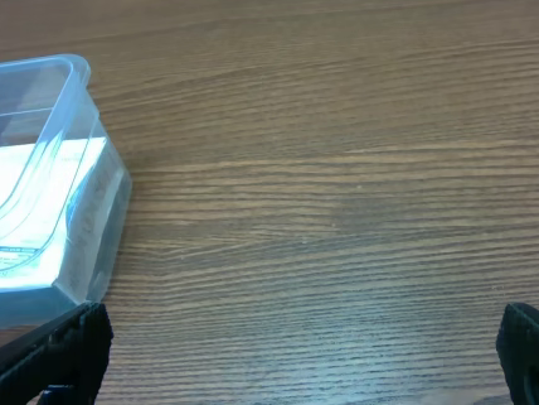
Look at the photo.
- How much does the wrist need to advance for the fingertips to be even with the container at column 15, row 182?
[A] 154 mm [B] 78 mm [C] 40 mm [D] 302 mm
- A
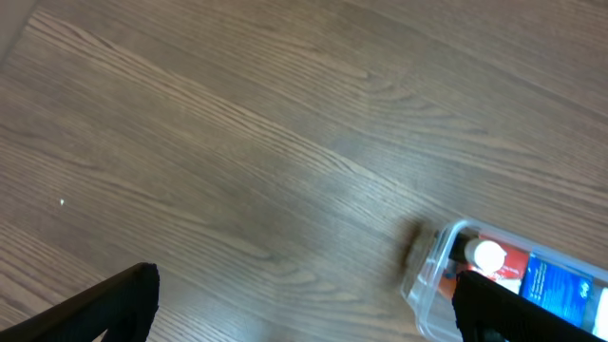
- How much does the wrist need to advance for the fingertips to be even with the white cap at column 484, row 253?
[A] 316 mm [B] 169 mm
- B
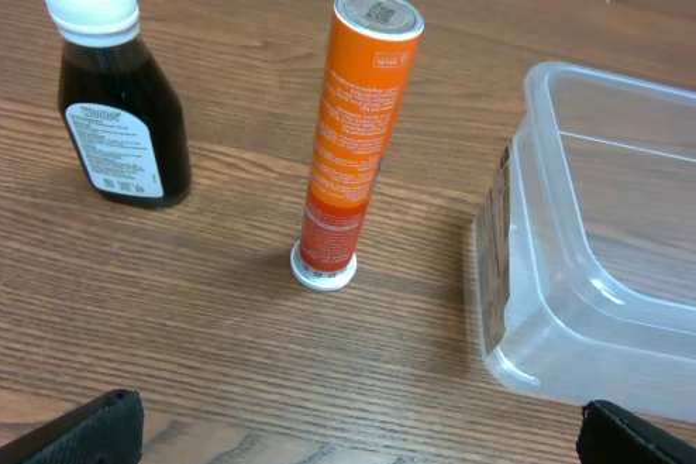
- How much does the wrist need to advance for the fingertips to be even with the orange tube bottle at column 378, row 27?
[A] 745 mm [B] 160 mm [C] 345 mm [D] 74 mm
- D
